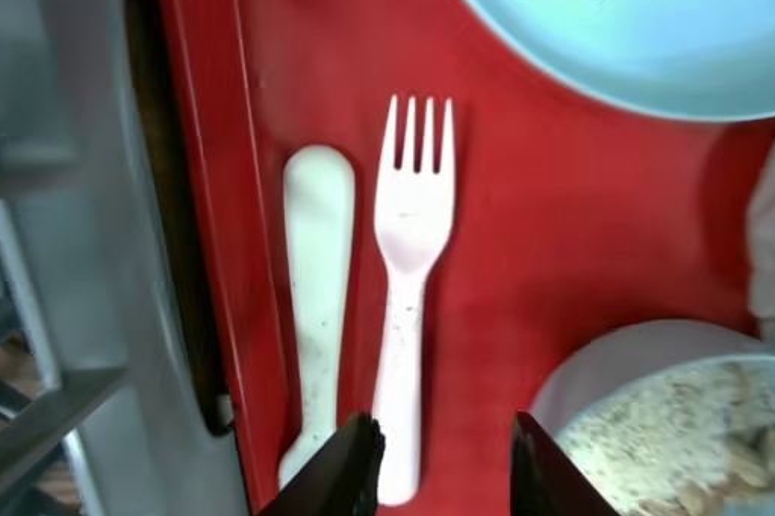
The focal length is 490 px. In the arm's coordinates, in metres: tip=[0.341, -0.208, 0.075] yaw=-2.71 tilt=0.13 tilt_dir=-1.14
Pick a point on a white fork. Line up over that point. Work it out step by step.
White fork: pixel (407, 279)
Going straight down, the gripper lands at: (444, 290)
Offset right in the image ~ -0.013 m
Offset up in the image ~ 0.006 m
Image right, in the arm's axes = (cos(yaw), sin(yaw)) = (cos(-2.71), sin(-2.71)) = (-0.908, -0.418)
Image up, in the arm's axes = (-sin(yaw), cos(yaw)) = (0.418, -0.908)
Move = offset right * image right + offset up * image up = -0.013 * (-0.908, -0.418) + 0.006 * (0.418, -0.908) = (0.014, 0.000) m
Target = tip + move = (0.341, -0.208) + (0.014, 0.000) = (0.355, -0.208) m
Distance to move = sqrt(0.014**2 + 0.000**2) = 0.014 m
Already lined up (within 0.02 m)? 0.014 < 0.02, so yes
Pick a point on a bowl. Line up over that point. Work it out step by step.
Bowl: pixel (718, 447)
Going straight down, the gripper lands at: (444, 290)
Offset right in the image ~ 0.102 m
Offset up in the image ~ -0.058 m
Image right, in the arm's axes = (cos(yaw), sin(yaw)) = (cos(-2.71), sin(-2.71)) = (-0.908, -0.418)
Image up, in the arm's axes = (-sin(yaw), cos(yaw)) = (0.418, -0.908)
Move = offset right * image right + offset up * image up = 0.102 * (-0.908, -0.418) + (-0.058) * (0.418, -0.908) = (-0.117, 0.010) m
Target = tip + move = (0.341, -0.208) + (-0.117, 0.010) = (0.224, -0.198) m
Distance to move = sqrt((-0.117)**2 + 0.010**2) = 0.117 m
Already lined up (within 0.02 m)? 0.117 >= 0.02, so no
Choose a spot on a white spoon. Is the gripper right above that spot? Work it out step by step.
White spoon: pixel (317, 279)
Going straight down, the gripper lands at: (444, 290)
Offset right in the image ~ -0.042 m
Offset up in the image ~ 0.006 m
Image right, in the arm's axes = (cos(yaw), sin(yaw)) = (cos(-2.71), sin(-2.71)) = (-0.908, -0.418)
Image up, in the arm's axes = (-sin(yaw), cos(yaw)) = (0.418, -0.908)
Move = offset right * image right + offset up * image up = -0.042 * (-0.908, -0.418) + 0.006 * (0.418, -0.908) = (0.041, 0.012) m
Target = tip + move = (0.341, -0.208) + (0.041, 0.012) = (0.382, -0.196) m
Distance to move = sqrt(0.041**2 + 0.012**2) = 0.043 m
Lined up (within 0.02 m)? 0.043 >= 0.02, so no
